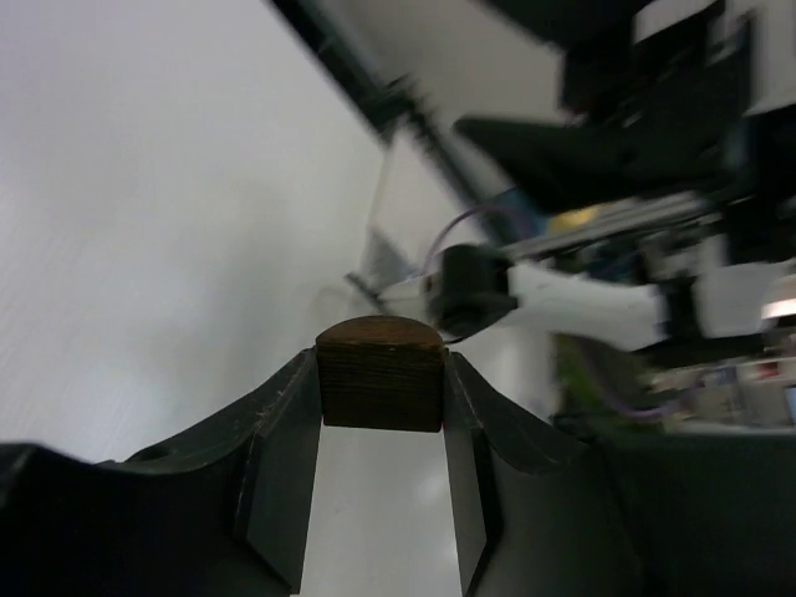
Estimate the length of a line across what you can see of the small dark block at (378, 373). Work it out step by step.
Real size ≈ 3.3 cm
Endpoints: (376, 428), (382, 315)
Size in pixels = √((382 − 376)² + (428 − 315)²) = 113 px
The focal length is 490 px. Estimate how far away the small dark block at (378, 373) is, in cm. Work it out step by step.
Distance from the camera = focal length × real size ÷ size in pixels = 490 × 3.3 ÷ 113 = 14.3 cm
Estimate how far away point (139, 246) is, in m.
0.36
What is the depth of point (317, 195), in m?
0.55
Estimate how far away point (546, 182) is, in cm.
25.7
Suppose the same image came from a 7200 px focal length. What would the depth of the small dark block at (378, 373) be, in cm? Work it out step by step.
Distance from the camera = focal length × real size ÷ size in pixels = 7200 × 3.3 ÷ 113 = 210.3 cm
